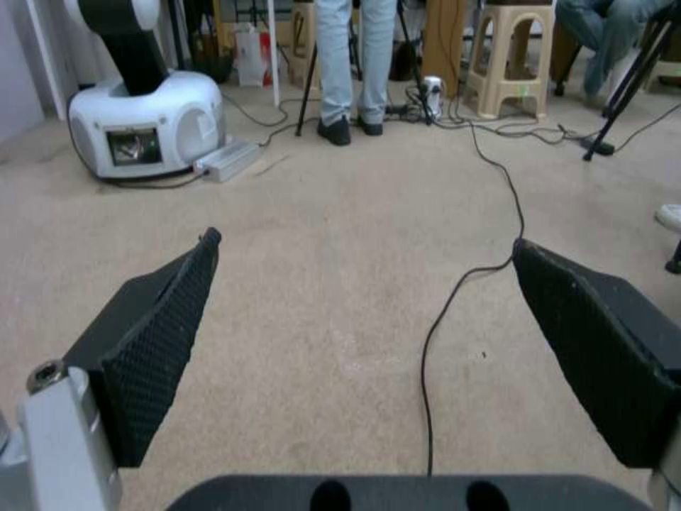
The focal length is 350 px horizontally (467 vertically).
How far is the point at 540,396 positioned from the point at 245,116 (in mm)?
1664

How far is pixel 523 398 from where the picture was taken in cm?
57.7

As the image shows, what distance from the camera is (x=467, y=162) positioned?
1357 mm

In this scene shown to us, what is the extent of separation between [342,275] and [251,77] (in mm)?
1833

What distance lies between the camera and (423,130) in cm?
163.6

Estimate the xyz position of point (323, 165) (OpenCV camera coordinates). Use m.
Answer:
(-0.067, -0.263, 1.334)

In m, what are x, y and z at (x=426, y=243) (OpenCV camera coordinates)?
(0.230, -0.027, 0.938)

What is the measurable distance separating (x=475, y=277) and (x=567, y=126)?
1.272 meters

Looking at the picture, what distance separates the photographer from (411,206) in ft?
3.580

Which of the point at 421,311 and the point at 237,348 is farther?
the point at 421,311

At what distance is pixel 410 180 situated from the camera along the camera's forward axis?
1236 mm

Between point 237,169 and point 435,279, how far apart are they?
2.648 feet

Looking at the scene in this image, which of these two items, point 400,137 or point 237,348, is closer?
point 237,348

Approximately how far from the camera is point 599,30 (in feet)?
5.692

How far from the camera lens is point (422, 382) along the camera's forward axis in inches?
23.86

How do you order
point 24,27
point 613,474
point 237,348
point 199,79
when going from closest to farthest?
point 613,474, point 237,348, point 199,79, point 24,27

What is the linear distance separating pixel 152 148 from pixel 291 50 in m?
1.373

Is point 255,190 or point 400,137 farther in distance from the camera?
point 400,137

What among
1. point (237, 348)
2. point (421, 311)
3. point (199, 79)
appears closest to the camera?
point (237, 348)

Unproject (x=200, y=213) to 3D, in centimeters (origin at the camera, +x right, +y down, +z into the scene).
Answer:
(-43.1, -10.1, 106.5)

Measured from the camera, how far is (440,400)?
57.9 cm

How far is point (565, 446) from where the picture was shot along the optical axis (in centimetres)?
51.4

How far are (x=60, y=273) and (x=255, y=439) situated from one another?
67.6 centimetres
